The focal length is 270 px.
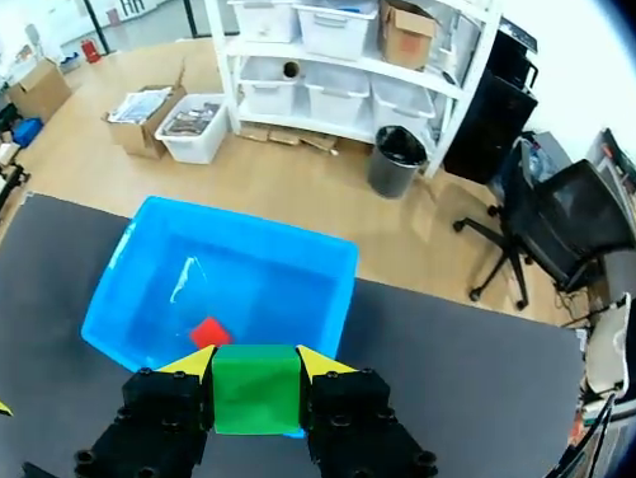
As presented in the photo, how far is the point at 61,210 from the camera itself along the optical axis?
0.30 meters

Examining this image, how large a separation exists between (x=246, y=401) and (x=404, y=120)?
4.264 feet

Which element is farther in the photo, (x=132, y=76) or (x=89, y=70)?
(x=89, y=70)

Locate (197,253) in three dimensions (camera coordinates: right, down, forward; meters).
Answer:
(-0.138, 0.016, 0.287)

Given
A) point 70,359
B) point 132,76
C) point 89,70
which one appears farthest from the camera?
point 89,70

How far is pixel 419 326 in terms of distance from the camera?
275mm

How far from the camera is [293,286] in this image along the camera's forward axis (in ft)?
0.92

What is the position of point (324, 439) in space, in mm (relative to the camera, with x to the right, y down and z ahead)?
(5, 55, 60)

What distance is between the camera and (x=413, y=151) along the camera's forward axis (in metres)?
1.16

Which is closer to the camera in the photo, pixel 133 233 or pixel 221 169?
pixel 133 233

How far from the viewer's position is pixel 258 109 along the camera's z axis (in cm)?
125.3

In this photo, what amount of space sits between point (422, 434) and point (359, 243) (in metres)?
0.94

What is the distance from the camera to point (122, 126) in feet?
3.45

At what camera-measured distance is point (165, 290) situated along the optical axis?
10.43 inches

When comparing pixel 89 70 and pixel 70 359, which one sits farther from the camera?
pixel 89 70

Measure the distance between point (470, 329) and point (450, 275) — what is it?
92.6 cm

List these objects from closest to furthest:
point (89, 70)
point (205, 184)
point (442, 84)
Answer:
point (442, 84) < point (205, 184) < point (89, 70)

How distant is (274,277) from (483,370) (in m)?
0.28

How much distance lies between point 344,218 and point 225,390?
1123 millimetres

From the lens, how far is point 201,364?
8.7cm

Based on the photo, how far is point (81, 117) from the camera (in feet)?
4.80

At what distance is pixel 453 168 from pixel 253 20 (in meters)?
1.29

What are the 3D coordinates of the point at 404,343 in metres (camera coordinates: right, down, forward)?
(0.097, 0.110, 0.265)
